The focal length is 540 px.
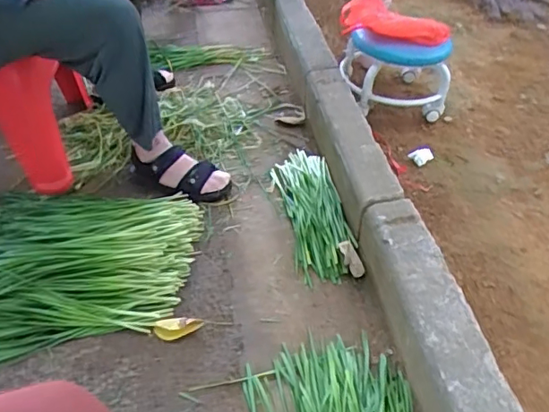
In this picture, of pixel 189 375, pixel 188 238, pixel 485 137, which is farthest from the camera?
pixel 485 137

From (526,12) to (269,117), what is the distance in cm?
103.0

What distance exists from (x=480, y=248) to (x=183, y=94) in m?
0.85

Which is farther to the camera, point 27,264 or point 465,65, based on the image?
point 465,65

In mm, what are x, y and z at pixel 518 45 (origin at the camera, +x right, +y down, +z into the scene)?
(763, -503, 1680)

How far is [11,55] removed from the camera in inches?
38.00

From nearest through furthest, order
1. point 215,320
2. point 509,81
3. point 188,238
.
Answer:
point 215,320 → point 188,238 → point 509,81

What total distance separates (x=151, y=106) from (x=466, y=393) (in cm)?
78.7

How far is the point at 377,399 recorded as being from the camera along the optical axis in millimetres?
801

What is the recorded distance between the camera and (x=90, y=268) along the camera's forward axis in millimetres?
931

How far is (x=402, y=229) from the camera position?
3.016 ft

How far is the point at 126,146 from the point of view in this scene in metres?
1.29

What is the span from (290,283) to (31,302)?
44.8 centimetres

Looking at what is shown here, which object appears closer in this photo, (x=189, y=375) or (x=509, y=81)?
(x=189, y=375)

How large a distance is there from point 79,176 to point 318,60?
66.6cm

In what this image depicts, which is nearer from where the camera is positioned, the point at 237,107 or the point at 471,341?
the point at 471,341

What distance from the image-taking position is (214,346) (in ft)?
2.94

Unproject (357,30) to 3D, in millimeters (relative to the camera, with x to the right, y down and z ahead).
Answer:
(195, -413, 1259)

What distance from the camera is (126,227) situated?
980mm

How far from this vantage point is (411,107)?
4.465 ft

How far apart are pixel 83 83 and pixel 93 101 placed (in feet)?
0.21

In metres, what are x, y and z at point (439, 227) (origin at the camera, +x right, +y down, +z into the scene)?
(0.336, 0.045, 1.093)

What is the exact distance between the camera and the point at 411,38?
1.24m
